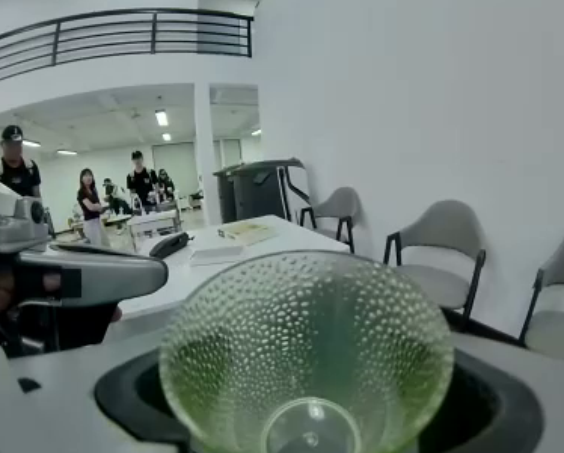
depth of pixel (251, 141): 543 centimeters
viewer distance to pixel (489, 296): 96 centimeters
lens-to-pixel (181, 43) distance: 281 centimeters
